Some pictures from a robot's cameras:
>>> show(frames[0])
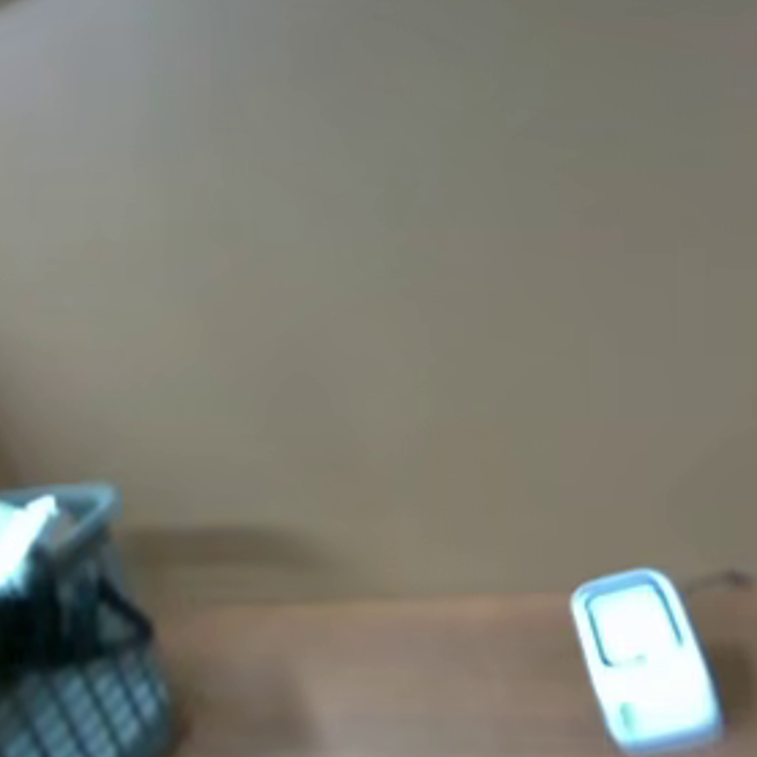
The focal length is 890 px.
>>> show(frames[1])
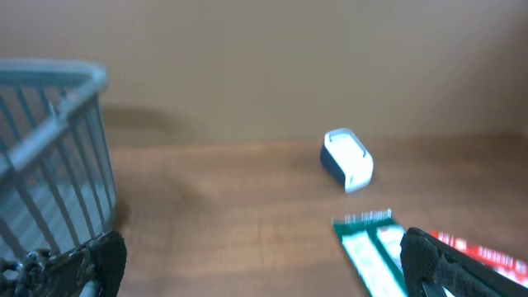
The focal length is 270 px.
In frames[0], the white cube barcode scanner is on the right.
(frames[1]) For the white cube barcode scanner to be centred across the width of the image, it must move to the left.
